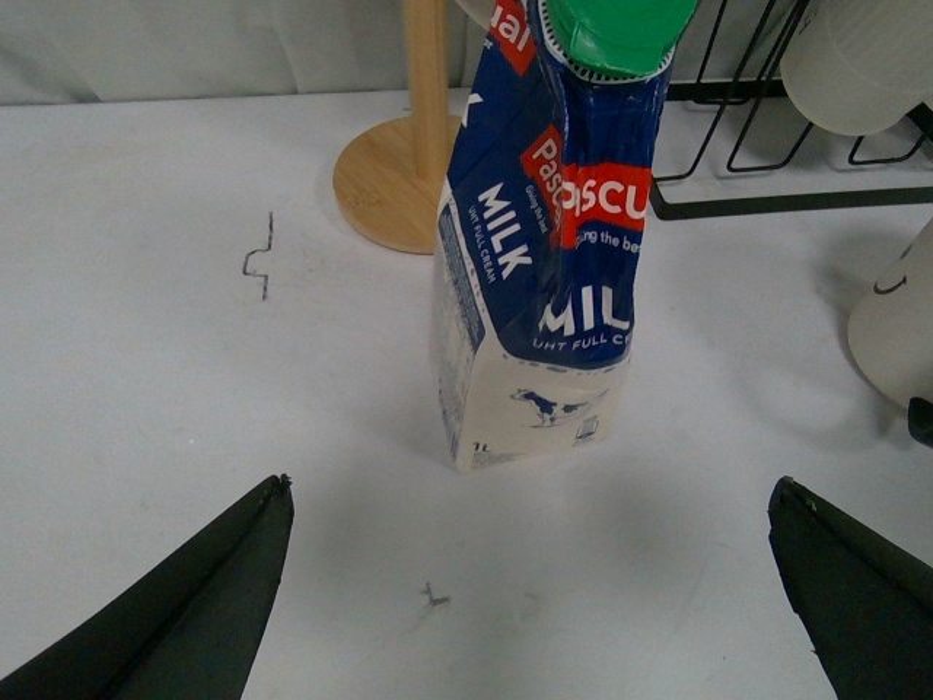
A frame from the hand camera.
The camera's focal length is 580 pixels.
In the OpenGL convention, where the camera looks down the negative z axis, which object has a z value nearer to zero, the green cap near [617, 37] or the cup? the green cap
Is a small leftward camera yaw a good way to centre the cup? no
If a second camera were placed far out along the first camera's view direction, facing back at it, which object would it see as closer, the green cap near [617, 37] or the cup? the cup
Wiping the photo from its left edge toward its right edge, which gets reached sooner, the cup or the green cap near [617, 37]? the green cap
